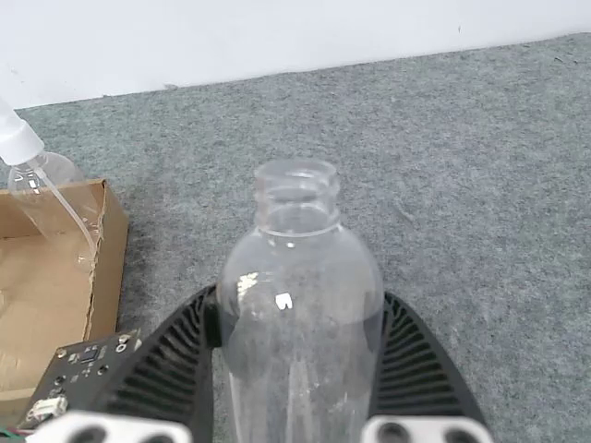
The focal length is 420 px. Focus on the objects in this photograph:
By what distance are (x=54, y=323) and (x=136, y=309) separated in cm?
7.1

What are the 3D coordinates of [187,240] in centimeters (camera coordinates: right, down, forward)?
(-11.7, 1.8, 42.1)

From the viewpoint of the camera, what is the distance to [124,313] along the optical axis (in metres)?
0.377

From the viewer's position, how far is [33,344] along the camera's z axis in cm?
35.9

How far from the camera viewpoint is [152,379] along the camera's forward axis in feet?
0.288

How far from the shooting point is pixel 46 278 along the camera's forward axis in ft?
1.306

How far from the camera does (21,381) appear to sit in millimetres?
341

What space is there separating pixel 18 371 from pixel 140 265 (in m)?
0.129

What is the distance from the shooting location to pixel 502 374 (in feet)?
1.075

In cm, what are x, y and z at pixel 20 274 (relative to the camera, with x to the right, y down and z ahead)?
(-27.2, 5.0, 40.0)

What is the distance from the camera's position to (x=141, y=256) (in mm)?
415

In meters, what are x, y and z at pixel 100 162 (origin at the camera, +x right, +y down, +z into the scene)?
(-0.245, -0.072, 0.503)

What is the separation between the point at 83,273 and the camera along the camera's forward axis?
1.318 feet

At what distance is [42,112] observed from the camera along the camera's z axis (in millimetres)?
559
